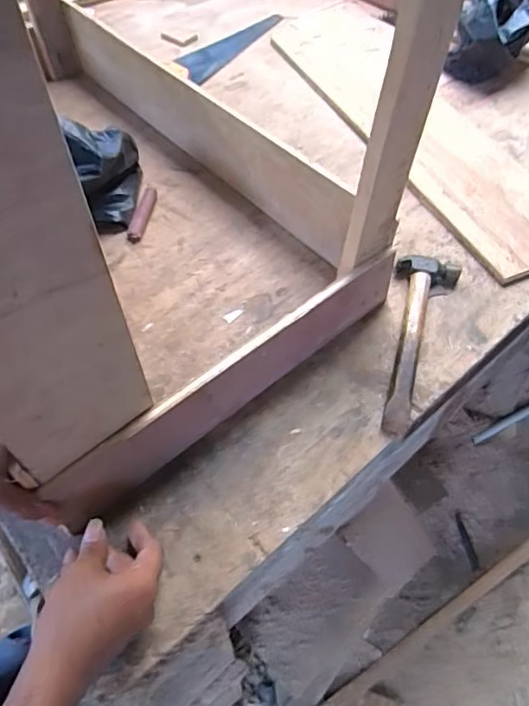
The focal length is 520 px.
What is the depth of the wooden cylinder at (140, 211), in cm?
76.5
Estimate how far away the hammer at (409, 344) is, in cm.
62.8
